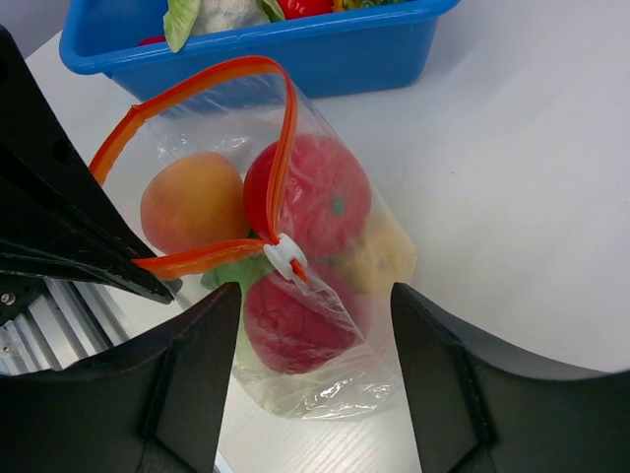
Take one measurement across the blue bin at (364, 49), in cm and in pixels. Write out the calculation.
Actual span ≈ 36.4 cm
Edges: (60, 50), (428, 50)
Span in pixels = 428 - 60 = 368 px
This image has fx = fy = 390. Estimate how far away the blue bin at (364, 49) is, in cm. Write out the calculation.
Depth = focal length * actual span / span in pixels = 390 * 36.4 / 368 = 38.6 cm
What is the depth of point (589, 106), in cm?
38.9
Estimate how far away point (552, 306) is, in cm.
33.5
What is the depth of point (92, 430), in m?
0.06
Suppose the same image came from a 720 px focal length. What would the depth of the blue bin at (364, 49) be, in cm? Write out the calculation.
Depth = focal length * actual span / span in pixels = 720 * 36.4 / 368 = 71.2 cm
